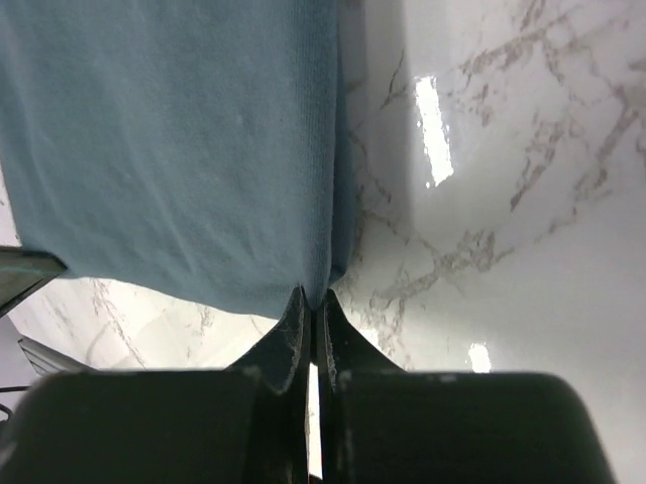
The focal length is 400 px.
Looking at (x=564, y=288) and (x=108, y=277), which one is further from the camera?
(x=108, y=277)

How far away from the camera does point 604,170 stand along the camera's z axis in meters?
0.09

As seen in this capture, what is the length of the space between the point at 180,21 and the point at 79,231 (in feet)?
0.51

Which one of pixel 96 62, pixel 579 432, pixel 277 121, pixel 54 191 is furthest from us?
pixel 54 191

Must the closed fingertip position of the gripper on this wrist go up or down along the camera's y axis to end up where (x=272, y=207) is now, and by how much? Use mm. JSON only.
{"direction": "up", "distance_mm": 34}

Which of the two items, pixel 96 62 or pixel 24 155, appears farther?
pixel 24 155

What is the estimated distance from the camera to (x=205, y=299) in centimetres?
20.8

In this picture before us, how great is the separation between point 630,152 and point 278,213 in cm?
10.5

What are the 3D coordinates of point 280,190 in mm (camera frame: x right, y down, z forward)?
(-15, -19, 142)

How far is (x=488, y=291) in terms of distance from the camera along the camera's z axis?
4.86 inches

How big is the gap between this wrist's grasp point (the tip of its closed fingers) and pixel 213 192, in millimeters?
63

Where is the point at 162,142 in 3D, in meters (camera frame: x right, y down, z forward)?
(-0.070, -0.044, 0.173)

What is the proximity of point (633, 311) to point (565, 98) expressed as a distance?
0.06 meters

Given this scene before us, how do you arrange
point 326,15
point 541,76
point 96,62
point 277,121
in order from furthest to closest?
point 96,62, point 277,121, point 326,15, point 541,76

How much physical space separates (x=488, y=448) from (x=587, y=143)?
89mm

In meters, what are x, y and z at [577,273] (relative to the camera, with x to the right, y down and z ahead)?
(0.069, 0.008, 0.105)

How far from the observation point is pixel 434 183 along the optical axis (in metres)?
0.12

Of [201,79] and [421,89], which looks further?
[201,79]

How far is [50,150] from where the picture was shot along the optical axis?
222mm

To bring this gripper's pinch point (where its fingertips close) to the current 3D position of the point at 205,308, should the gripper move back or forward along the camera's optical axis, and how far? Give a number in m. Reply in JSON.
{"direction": "forward", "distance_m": 0.089}

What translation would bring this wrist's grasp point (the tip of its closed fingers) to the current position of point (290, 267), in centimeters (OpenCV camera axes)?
(-1.0, -1.1, 0.7)

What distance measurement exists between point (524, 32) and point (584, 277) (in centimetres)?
6.4

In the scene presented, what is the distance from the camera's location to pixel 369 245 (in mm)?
143

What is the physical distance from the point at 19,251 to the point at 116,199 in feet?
0.31

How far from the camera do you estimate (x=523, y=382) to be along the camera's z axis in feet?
0.11

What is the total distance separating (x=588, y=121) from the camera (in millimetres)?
90

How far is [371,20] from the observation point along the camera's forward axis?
0.356ft
